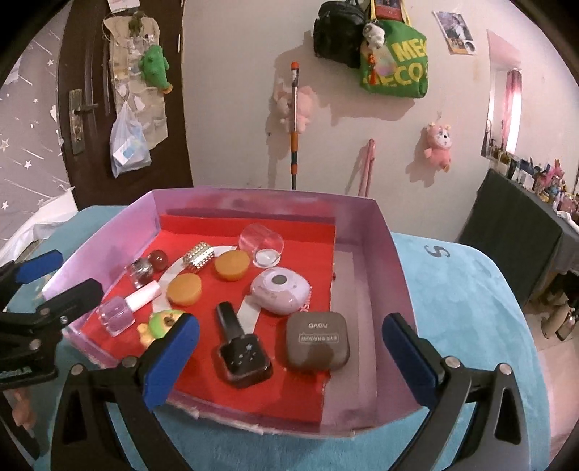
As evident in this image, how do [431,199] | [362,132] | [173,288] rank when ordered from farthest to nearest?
[431,199] > [362,132] > [173,288]

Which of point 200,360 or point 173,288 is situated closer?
point 200,360

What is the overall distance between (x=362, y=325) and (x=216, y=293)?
14.5 centimetres

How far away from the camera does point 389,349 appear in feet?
0.309

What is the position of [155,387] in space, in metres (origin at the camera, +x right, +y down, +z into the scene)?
(-0.050, 0.050, 0.059)

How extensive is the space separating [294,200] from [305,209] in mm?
17

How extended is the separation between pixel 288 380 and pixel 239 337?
0.161 feet

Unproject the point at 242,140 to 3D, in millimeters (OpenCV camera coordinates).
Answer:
(-264, -619, 1104)

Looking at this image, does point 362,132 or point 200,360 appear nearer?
point 200,360

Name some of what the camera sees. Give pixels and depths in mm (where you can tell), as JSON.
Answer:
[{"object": "mop handle", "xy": [295, 123], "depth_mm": 887}, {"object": "green plush toy", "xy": [155, 66]}, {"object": "dark-draped table", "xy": [513, 225]}, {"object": "dark brown door", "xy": [90, 108]}, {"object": "black bag", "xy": [338, 34]}, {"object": "teal rug", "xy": [452, 290], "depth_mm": 212}]

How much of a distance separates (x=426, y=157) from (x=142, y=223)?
114.7 centimetres

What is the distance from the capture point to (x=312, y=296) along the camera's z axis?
0.690 ft

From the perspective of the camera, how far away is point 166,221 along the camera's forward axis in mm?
291

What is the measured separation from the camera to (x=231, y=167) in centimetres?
121.5

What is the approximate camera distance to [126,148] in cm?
62.4

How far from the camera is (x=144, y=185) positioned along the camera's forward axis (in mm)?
892

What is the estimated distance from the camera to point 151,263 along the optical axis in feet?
0.733

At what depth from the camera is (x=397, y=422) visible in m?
0.112
